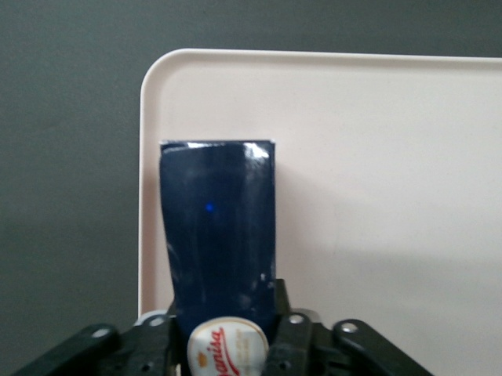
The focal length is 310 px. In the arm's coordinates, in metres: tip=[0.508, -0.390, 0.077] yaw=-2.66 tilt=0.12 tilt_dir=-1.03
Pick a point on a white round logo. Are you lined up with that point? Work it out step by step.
White round logo: at (223, 351)
Where the gripper would land: (230, 289)
Error right in the picture ≈ 0.001 m
Error up in the picture ≈ -0.005 m
Picture right, in the arm's axes = (cos(yaw), sin(yaw)) = (cos(-2.66), sin(-2.66)) = (-0.886, -0.463)
Picture up, in the arm's axes = (-sin(yaw), cos(yaw)) = (0.463, -0.886)
Move = error right × picture right + error up × picture up = 0.001 × (-0.886, -0.463) + (-0.005) × (0.463, -0.886) = (-0.003, 0.004) m
Target = tip + move = (0.508, -0.390) + (-0.003, 0.004) = (0.505, -0.386) m
Length of the move = √((-0.003)² + 0.004²) = 0.005 m
Lined up (within 0.02 m)? 0.005 < 0.02, so yes
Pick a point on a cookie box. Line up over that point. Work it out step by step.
Cookie box: at (218, 227)
Where the gripper would land: (230, 289)
Error right in the picture ≈ -0.001 m
Error up in the picture ≈ 0.041 m
Picture right, in the arm's axes = (cos(yaw), sin(yaw)) = (cos(-2.66), sin(-2.66)) = (-0.886, -0.463)
Picture up, in the arm's axes = (-sin(yaw), cos(yaw)) = (0.463, -0.886)
Move = error right × picture right + error up × picture up = -0.001 × (-0.886, -0.463) + 0.041 × (0.463, -0.886) = (0.020, -0.036) m
Target = tip + move = (0.508, -0.390) + (0.020, -0.036) = (0.528, -0.426) m
Length of the move = √(0.020² + (-0.036)²) = 0.041 m
Lined up before moving (within 0.02 m)? 0.041 ≥ 0.02, so no
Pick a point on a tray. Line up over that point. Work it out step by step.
Tray: at (376, 157)
Where the gripper would land: (230, 289)
Error right in the picture ≈ 0.102 m
Error up in the picture ≈ 0.074 m
Picture right, in the arm's axes = (cos(yaw), sin(yaw)) = (cos(-2.66), sin(-2.66)) = (-0.886, -0.463)
Picture up, in the arm's axes = (-sin(yaw), cos(yaw)) = (0.463, -0.886)
Move = error right × picture right + error up × picture up = 0.102 × (-0.886, -0.463) + 0.074 × (0.463, -0.886) = (-0.056, -0.113) m
Target = tip + move = (0.508, -0.390) + (-0.056, -0.113) = (0.452, -0.503) m
Length of the move = √((-0.056)² + (-0.113)²) = 0.126 m
Lined up before moving (within 0.02 m)? 0.126 ≥ 0.02, so no
